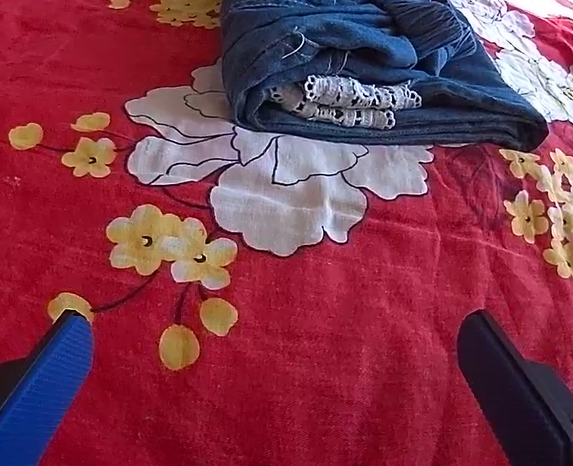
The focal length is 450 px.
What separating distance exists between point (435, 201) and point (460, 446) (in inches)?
4.27

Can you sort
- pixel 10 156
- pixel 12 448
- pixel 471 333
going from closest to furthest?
pixel 12 448 → pixel 471 333 → pixel 10 156

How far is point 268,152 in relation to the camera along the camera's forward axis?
194mm

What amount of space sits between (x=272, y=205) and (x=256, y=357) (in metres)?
0.062

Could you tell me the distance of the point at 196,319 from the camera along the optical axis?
151mm

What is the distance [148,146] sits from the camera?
7.29 inches

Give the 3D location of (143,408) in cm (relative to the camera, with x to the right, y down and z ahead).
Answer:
(-4.4, 5.6, 13.0)

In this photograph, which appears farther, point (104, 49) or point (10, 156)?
point (104, 49)

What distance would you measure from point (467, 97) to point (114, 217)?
7.16 inches

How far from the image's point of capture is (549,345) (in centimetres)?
17.2

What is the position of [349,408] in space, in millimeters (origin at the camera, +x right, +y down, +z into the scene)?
(21, 60, 145)

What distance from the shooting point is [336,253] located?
0.177 m

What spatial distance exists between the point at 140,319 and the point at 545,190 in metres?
0.212

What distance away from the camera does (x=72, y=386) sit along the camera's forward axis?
9.8 centimetres

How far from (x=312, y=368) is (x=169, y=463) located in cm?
5.7

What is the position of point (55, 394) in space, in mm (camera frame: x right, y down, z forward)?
(-52, 38, 89)

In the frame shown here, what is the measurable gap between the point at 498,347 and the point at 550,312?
4.75 inches

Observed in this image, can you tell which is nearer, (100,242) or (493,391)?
(493,391)

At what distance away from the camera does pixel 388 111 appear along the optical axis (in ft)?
0.713

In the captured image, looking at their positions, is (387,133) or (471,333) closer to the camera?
(471,333)

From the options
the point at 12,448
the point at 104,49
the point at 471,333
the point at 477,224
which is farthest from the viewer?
the point at 104,49

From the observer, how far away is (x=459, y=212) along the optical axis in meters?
0.200

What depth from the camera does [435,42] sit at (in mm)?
223
